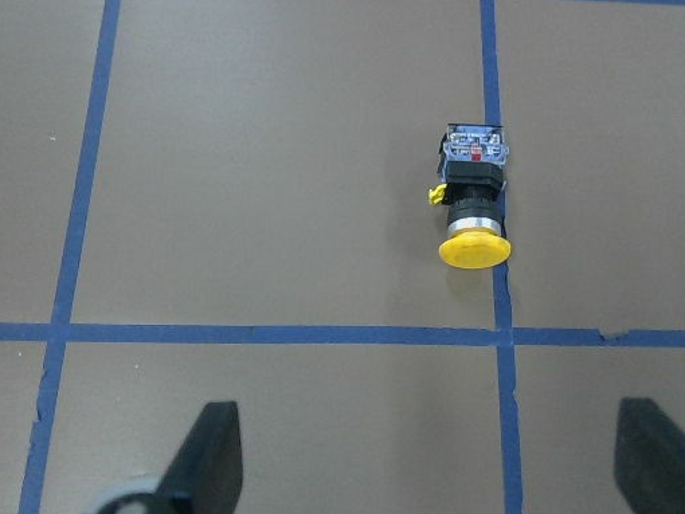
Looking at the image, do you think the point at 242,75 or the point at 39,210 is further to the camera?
the point at 242,75

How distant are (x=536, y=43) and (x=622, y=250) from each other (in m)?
0.148

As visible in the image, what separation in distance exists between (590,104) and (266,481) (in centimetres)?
29.6

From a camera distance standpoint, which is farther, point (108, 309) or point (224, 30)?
point (224, 30)

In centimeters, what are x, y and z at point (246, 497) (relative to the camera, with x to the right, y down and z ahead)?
(-4.8, 12.0, 31.5)

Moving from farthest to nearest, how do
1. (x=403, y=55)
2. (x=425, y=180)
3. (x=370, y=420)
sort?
(x=403, y=55), (x=425, y=180), (x=370, y=420)

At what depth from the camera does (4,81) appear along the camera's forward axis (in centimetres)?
39.3

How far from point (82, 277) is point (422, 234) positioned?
0.190 meters

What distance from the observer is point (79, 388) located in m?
0.333

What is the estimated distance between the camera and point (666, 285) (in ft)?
1.156

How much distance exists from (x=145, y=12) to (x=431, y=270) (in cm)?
24.6

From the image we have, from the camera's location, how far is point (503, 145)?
13.72 inches

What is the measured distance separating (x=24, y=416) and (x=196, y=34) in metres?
0.245

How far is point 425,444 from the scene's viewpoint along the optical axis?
323 mm

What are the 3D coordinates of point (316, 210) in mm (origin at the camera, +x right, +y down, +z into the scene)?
(-15, -27, 367)

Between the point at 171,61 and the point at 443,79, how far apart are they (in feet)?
0.559

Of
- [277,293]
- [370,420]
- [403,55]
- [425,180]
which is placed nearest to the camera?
[370,420]

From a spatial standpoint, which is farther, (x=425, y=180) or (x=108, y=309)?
(x=425, y=180)

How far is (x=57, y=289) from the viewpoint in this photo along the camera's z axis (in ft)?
1.150

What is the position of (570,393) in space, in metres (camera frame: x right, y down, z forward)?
(0.123, 0.074, 0.332)

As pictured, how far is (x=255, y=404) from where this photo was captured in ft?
1.083

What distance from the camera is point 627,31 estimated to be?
409 mm

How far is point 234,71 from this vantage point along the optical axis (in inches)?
15.61
